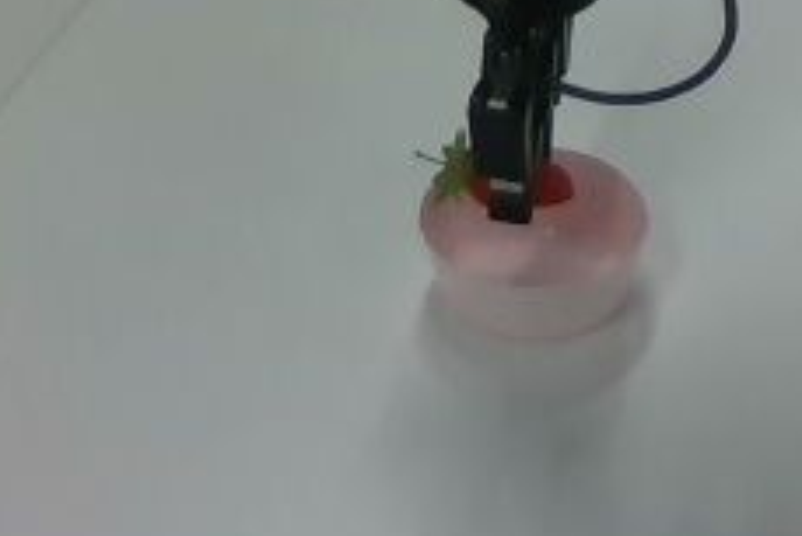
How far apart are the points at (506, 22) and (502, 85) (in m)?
0.029
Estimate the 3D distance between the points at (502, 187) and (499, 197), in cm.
0.6
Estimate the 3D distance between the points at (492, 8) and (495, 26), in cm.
0.9
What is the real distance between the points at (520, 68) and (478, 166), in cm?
5.4
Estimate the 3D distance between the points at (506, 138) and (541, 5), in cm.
6.4
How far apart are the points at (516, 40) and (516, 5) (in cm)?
1.9
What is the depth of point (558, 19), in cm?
97.4
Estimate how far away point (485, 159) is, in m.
1.011
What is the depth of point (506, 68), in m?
0.985
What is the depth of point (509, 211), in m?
1.048
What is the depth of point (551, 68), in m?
1.003
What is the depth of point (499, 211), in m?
1.047
